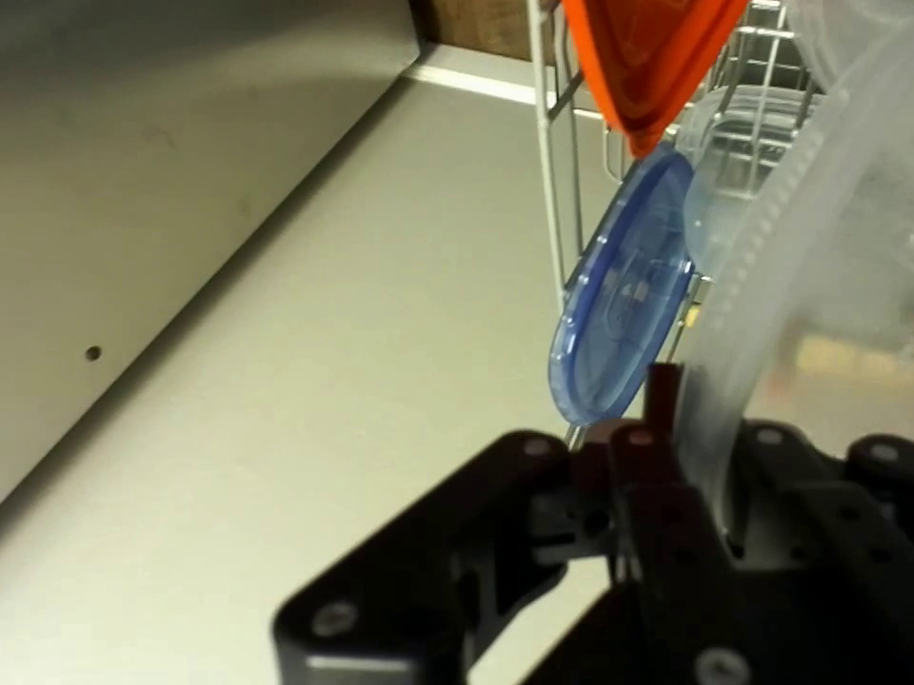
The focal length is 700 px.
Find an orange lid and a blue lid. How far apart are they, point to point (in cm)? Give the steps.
Orange lid: pixel (647, 41), depth ≈ 33.9 cm
Blue lid: pixel (635, 267), depth ≈ 43.3 cm
Gap in the image plane ≈ 10.0 cm
Depth gap = 43.3 - 33.9 = 9.4 cm
Total distance = √(gap in the image plane² + depth gap²) = √(10.0² + 9.4²) = 13.7 cm
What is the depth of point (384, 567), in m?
0.09
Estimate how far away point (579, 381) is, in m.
0.42
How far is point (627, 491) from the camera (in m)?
0.10
